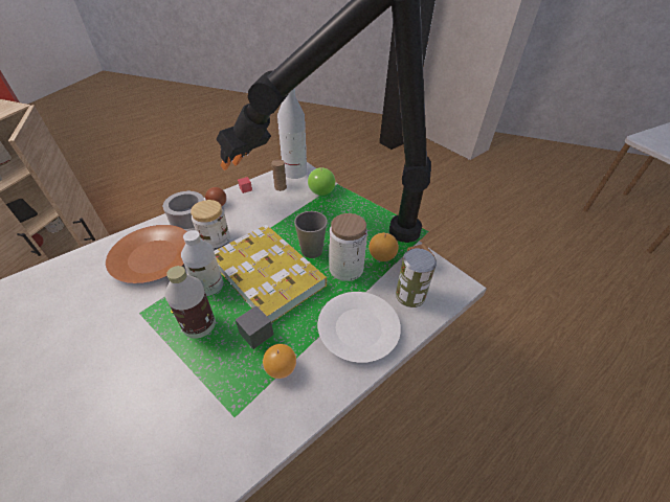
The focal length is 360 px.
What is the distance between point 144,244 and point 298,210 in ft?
1.311

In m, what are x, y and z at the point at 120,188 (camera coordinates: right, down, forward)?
(-1.305, -0.380, 2.203)

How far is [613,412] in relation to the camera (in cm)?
130.3

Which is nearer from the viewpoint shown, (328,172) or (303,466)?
(328,172)

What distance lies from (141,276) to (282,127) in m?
0.533

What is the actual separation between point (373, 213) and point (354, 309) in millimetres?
333

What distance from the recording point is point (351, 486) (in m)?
1.127

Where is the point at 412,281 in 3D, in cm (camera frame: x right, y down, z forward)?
(15.6, 6.2, 72.1)

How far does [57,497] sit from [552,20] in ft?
10.023

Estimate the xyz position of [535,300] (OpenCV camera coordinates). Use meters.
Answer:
(0.918, 0.228, 1.654)

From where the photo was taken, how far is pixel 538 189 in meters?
2.273

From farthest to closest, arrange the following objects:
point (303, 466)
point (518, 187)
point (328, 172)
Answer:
point (518, 187) > point (303, 466) > point (328, 172)

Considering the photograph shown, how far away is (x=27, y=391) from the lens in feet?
2.097

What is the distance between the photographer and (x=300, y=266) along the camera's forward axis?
0.820 metres

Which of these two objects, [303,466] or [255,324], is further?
[303,466]

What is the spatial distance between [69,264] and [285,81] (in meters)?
0.662

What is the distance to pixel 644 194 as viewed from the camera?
7.419ft

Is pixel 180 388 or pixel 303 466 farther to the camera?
pixel 303 466

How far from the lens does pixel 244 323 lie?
2.258 ft

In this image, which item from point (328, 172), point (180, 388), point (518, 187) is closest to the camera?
point (180, 388)

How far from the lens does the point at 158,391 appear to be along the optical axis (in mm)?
643

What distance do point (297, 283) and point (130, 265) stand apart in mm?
408

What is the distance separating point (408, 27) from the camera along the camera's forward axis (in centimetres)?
61.0
